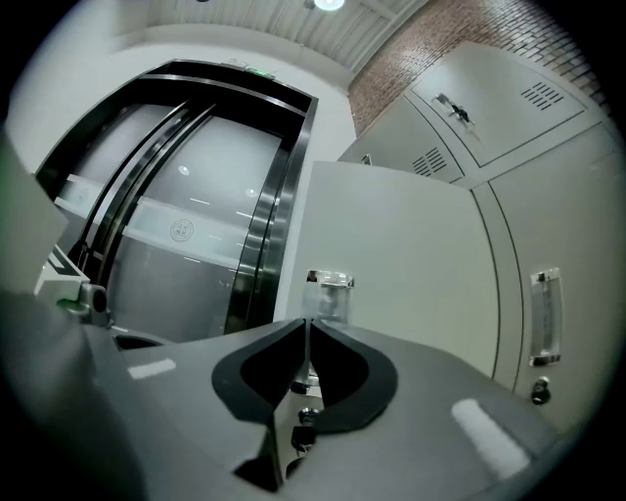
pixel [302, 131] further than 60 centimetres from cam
yes
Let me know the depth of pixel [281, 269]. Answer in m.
I'd estimate 0.597 metres.
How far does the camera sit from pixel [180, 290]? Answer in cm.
That's 55.3 centimetres.
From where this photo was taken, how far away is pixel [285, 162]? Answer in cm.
Around 103.6 centimetres.
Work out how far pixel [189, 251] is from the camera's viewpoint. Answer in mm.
That's 617 millimetres.
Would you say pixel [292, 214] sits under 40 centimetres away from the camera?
no
